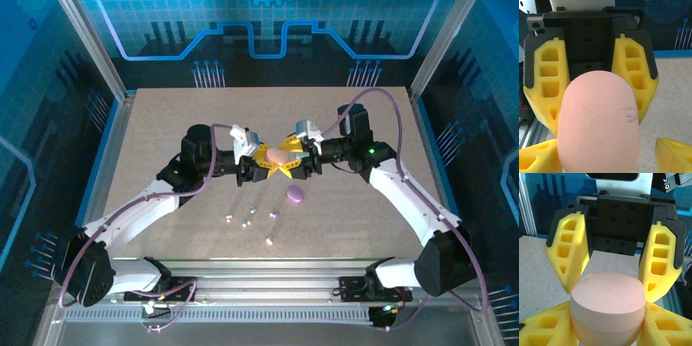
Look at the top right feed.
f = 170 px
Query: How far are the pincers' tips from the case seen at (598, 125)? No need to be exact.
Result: 2 cm.
